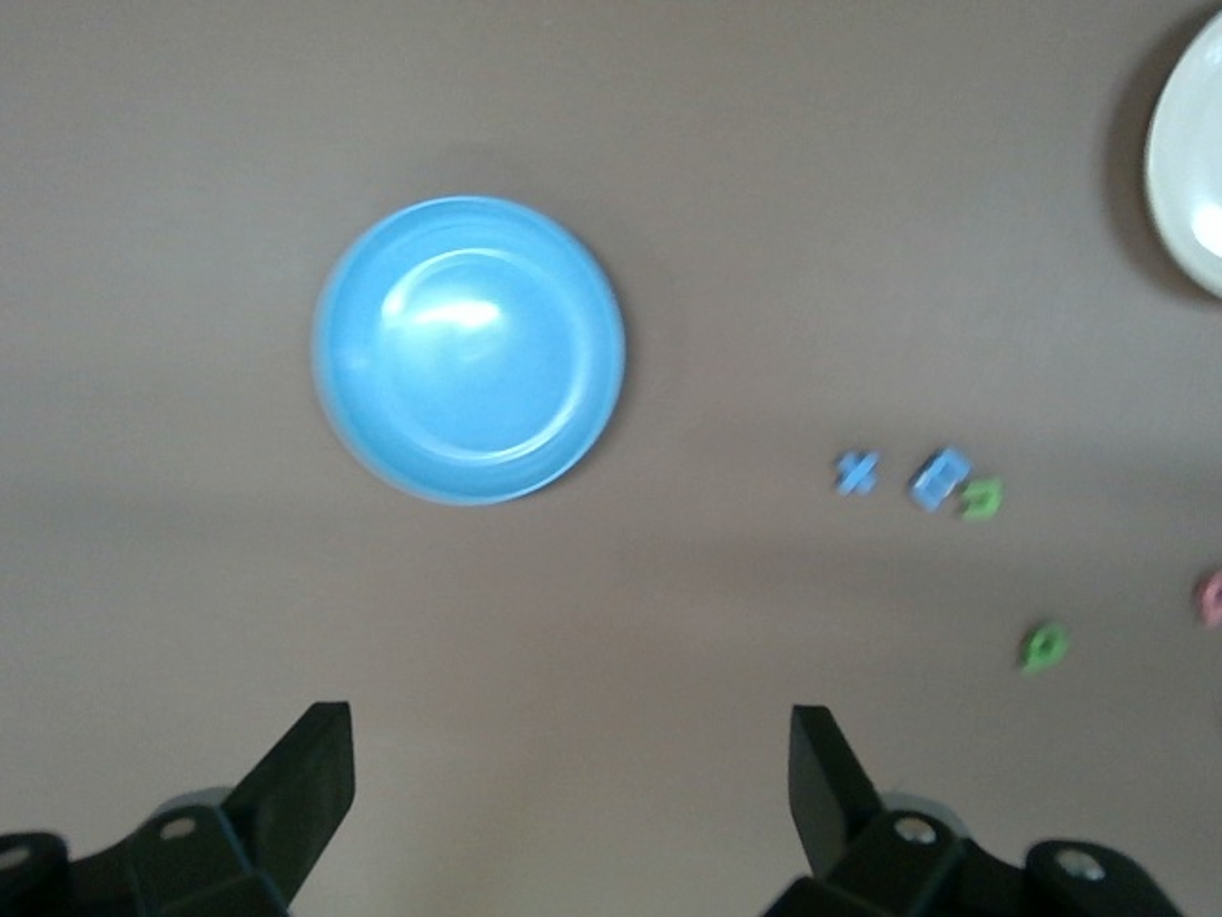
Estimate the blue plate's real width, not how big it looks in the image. About 20.3 cm across.
